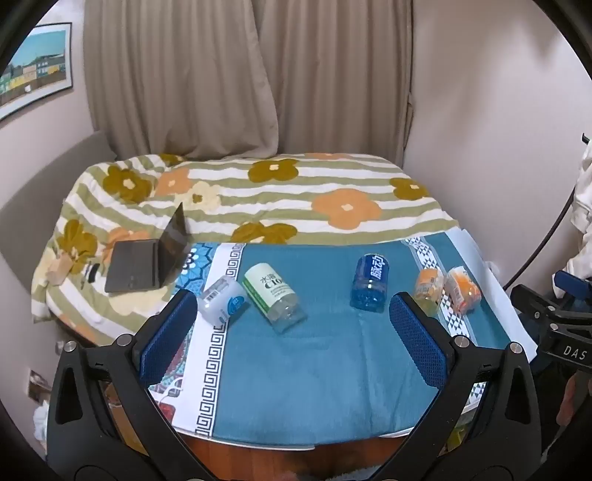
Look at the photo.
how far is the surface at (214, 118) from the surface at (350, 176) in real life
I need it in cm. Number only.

89.4

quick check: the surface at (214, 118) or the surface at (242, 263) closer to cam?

surface at (242, 263)

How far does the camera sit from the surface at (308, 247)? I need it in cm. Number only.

51.1

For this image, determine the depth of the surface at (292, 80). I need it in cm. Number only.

118.3

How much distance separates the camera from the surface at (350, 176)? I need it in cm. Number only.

113.4

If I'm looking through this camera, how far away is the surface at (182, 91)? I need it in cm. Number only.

113.3

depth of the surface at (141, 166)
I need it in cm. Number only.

116.5

